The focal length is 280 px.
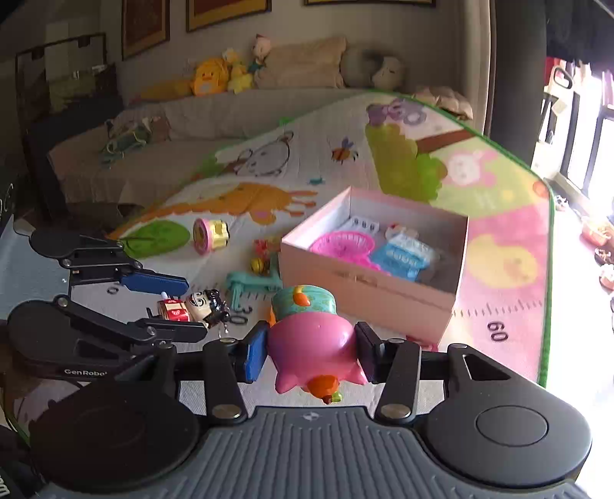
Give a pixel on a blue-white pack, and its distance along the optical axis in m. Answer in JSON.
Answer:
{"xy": [403, 255], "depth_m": 0.332}

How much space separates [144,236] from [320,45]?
131.1 cm

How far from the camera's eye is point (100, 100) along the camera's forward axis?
1716 millimetres

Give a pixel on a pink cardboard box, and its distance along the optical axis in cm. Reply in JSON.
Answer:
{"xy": [365, 286], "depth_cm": 28.3}

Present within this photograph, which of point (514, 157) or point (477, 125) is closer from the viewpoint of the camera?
point (514, 157)

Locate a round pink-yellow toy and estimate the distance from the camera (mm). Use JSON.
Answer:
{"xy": [210, 234], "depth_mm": 391}

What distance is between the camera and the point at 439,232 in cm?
40.3

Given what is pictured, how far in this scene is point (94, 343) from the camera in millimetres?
112

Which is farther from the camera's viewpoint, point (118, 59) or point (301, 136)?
point (118, 59)

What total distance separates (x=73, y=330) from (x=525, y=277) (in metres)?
0.484

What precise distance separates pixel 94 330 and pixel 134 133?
1846 millimetres

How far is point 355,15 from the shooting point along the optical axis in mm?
1066

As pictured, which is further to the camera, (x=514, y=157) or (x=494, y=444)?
(x=514, y=157)

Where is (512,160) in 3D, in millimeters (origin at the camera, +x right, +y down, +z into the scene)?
(401, -197, 442)

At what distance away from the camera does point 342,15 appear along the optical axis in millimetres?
1085

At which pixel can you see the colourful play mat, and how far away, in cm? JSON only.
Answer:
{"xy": [506, 245], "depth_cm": 38.1}

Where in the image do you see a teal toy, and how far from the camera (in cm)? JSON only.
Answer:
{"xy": [250, 284], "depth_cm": 33.2}

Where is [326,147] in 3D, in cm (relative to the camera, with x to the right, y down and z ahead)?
(4.1, -29.4, 71.2)

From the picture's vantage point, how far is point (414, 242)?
1.170 ft

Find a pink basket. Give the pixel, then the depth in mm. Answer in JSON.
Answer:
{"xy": [343, 245], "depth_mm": 398}

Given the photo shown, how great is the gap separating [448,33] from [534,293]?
1.365 metres

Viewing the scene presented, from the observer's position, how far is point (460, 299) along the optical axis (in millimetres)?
329

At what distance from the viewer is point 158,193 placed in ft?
3.413
